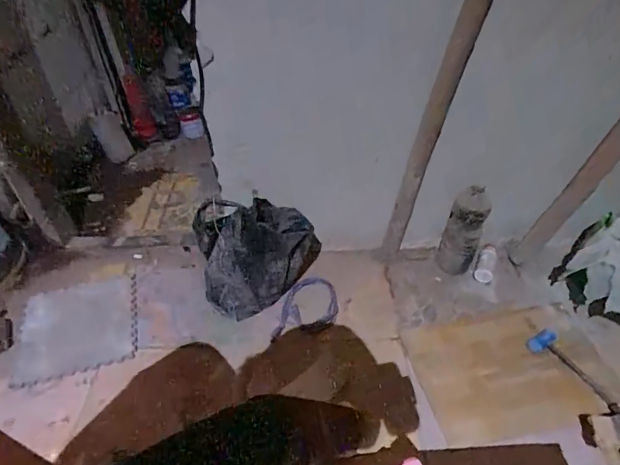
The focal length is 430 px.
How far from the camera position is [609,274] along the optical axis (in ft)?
3.27

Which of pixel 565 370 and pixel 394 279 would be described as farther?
pixel 394 279

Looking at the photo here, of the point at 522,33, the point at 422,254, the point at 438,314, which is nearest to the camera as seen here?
the point at 522,33

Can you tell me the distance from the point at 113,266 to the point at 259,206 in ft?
1.98

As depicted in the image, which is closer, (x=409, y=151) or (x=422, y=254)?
(x=409, y=151)

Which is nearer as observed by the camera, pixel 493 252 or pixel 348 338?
pixel 348 338

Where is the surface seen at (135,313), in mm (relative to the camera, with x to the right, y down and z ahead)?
(-502, 232, 1224)

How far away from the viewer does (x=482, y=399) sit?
1011 mm

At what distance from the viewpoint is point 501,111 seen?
1.07 metres

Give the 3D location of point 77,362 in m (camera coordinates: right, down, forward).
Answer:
(-0.604, 0.337, 1.106)

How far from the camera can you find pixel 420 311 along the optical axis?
1199 mm

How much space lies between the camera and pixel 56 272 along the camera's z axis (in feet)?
4.22

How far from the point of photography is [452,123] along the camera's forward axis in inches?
41.98

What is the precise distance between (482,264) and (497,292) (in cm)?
10.1

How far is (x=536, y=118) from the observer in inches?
42.61

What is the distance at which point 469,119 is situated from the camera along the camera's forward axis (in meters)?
1.08

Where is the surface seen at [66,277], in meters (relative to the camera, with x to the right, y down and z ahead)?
(-0.734, 0.136, 1.283)

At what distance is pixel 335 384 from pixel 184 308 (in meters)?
0.48

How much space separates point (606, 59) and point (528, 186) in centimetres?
34.8

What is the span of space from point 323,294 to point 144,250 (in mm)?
590

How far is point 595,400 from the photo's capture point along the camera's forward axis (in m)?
0.98

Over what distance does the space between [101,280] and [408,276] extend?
0.92 meters

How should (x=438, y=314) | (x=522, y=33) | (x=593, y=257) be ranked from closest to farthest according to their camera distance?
(x=522, y=33), (x=593, y=257), (x=438, y=314)
